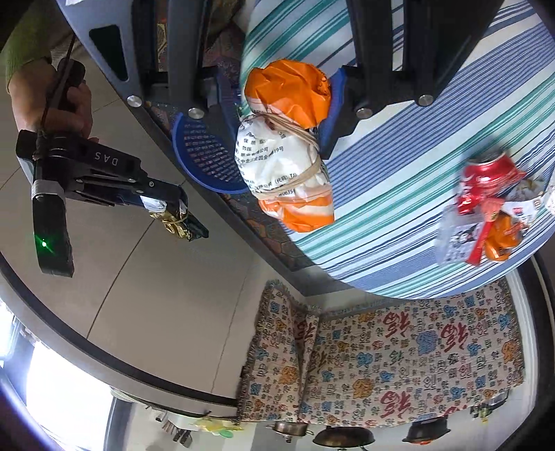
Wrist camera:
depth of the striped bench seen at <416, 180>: 19 centimeters
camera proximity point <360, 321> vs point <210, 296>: point <210, 296>
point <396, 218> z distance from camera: 23 centimeters
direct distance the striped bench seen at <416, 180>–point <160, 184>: 25 centimeters
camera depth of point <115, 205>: 45 centimeters
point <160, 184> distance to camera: 17 centimeters
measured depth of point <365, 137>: 18 centimeters
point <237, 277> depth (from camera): 76 centimeters
